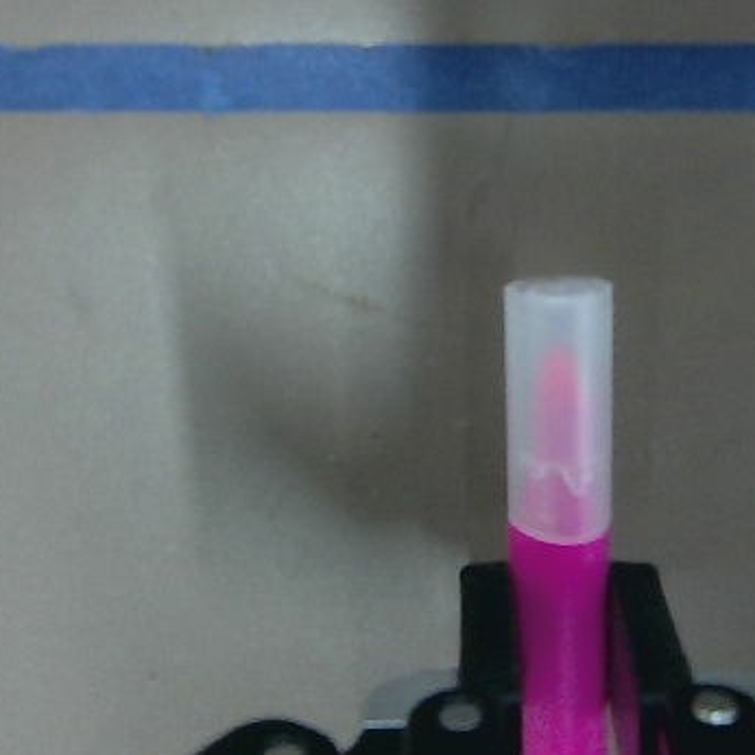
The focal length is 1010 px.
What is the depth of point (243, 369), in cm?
17.4
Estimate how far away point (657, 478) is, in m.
0.177
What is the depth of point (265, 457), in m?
0.177
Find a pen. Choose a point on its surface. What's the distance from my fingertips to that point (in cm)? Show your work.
Where the fingertips would meet: pixel (557, 627), depth ≈ 16.0 cm
Pen: pixel (557, 321), depth ≈ 14.0 cm
Forward = object depth - fingertip depth = 14.0 - 16.0 = -2.0 cm
Right of the fingertips ≈ -0.2 cm
Down from the fingertips ≈ -5.0 cm
Straight-line distance = sqrt(forward^2 + right^2 + down^2) = sqrt((-2.0)^2 + (-0.2)^2 + (-5.0)^2) = 5.4 cm
